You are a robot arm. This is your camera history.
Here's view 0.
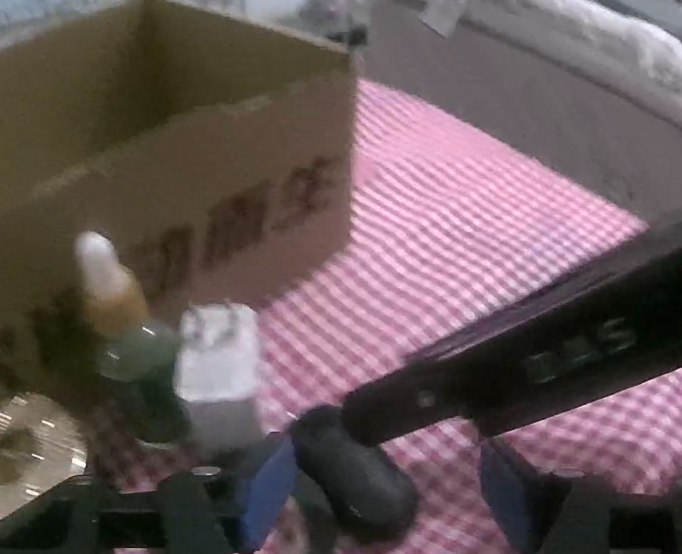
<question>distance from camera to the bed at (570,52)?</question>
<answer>The depth is 52.1 cm.</answer>
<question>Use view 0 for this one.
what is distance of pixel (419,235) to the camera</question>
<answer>29.8 cm, roughly.</answer>
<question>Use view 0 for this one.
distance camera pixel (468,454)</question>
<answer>The depth is 20.2 cm.</answer>
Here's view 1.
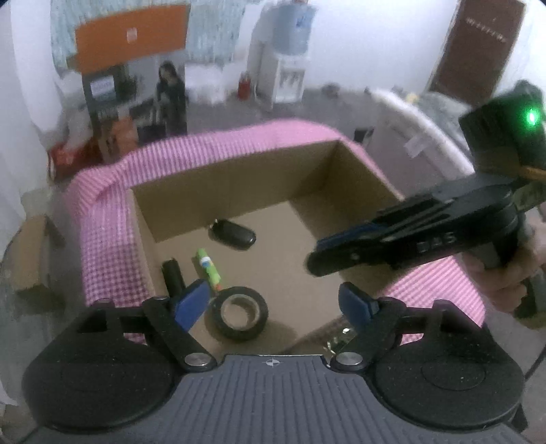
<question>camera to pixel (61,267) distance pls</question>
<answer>Somewhere near 66.4 cm.</answer>
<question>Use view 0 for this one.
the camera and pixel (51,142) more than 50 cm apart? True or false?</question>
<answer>False.</answer>
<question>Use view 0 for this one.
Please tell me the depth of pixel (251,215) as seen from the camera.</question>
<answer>Roughly 22.4 cm.</answer>
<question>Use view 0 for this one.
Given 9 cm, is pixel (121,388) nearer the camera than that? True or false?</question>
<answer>False.</answer>
